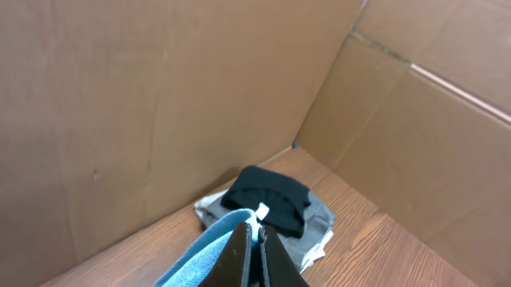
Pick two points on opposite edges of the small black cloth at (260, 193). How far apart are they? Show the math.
True size ≈ 18.8 cm
Opposite edges: (234, 181), (303, 214)
Size in pixels = √((303 − 234)² + (214 − 181)²) = 76 px
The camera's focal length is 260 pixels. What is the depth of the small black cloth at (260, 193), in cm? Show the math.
Distance from the camera = focal length × true size / size in pixels = 260 × 18.8 / 76 = 64.3 cm
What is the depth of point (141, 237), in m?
0.594
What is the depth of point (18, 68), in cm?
24.0
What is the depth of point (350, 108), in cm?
89.7
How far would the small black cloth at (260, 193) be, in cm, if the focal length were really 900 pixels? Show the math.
Distance from the camera = focal length × true size / size in pixels = 900 × 18.8 / 76 = 222.6 cm
